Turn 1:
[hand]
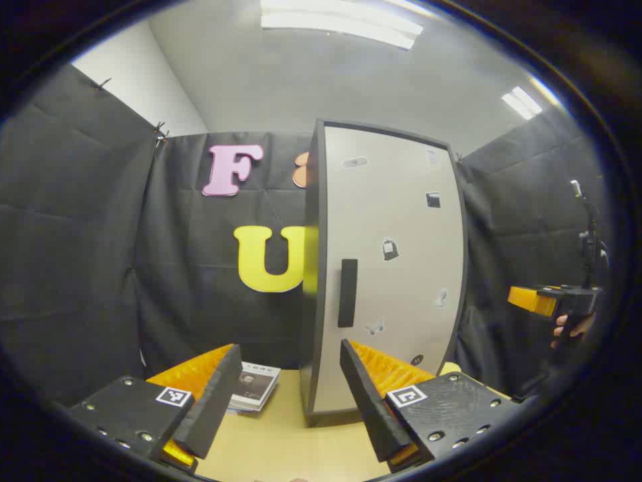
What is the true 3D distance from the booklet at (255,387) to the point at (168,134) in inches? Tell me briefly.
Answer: 61.4 in or so.
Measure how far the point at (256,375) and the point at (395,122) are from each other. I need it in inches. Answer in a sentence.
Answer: The distance is about 122.7 in.
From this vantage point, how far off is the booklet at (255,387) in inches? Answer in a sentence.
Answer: The depth is 20.2 in.
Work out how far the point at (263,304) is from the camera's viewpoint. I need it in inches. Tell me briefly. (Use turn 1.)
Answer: Estimated at 33.0 in.
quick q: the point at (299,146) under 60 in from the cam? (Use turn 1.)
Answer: yes
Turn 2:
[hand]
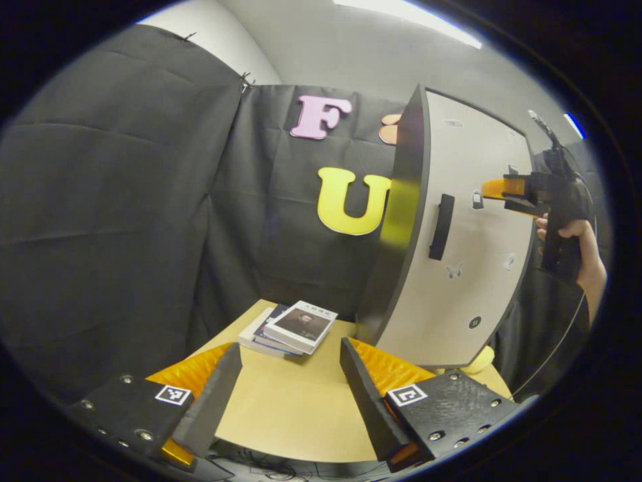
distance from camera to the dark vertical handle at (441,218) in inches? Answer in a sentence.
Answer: It's about 15.1 in away.
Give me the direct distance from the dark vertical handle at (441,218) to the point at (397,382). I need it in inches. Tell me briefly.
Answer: 15.1 in
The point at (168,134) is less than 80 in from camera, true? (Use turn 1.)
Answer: yes
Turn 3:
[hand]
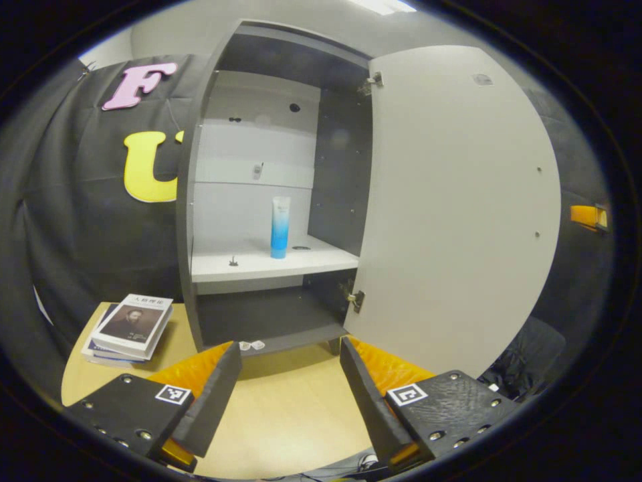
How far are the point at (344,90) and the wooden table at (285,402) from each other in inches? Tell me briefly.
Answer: ~37.3 in
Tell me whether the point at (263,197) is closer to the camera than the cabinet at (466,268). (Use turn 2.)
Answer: no
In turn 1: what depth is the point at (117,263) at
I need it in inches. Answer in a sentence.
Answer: The depth is 22.5 in.
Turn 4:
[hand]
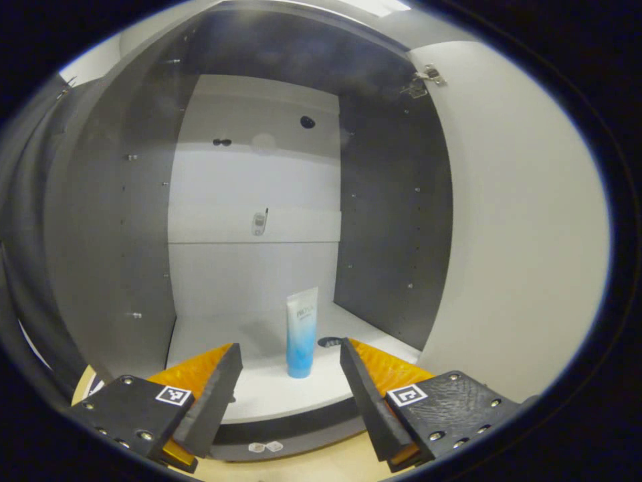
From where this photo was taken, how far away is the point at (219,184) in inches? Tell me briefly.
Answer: About 13.8 in from the camera.
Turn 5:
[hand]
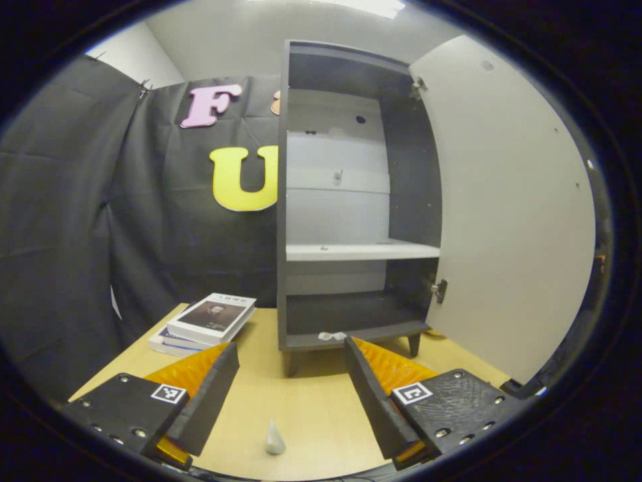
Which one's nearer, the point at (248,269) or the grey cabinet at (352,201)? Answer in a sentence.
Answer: The grey cabinet at (352,201) is closer to the camera.
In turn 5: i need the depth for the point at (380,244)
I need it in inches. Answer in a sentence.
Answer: I'd estimate 22.4 in.
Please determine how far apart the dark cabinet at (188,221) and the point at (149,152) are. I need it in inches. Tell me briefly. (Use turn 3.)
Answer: roughly 22.1 in
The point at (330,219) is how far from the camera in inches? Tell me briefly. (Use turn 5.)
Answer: Around 26.2 in.
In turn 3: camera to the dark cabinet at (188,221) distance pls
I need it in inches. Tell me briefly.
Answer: 10.7 in from the camera.
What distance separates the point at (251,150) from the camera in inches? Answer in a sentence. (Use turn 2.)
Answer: I'd say 35.7 in.
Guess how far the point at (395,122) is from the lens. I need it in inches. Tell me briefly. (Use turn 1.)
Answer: Around 90.5 in.
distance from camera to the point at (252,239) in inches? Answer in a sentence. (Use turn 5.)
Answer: The point at (252,239) sits about 31.3 in away.
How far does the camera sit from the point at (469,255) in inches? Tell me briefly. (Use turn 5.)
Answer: Approximately 13.8 in.
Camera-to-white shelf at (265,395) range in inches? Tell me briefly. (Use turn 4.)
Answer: Around 7.0 in.
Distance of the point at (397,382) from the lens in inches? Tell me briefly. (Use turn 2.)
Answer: Roughly 3.3 in.
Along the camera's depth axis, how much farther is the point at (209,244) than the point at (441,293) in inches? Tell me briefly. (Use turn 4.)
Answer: 3.6 in farther.
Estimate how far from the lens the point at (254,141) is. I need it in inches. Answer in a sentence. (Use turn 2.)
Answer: I'd say 36.0 in.
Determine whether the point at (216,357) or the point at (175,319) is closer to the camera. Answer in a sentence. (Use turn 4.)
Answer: It looks like the point at (216,357) is nearer.
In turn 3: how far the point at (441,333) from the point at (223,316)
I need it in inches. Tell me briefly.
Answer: Best guess: 19.4 in.
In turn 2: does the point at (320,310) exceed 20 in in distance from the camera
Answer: yes
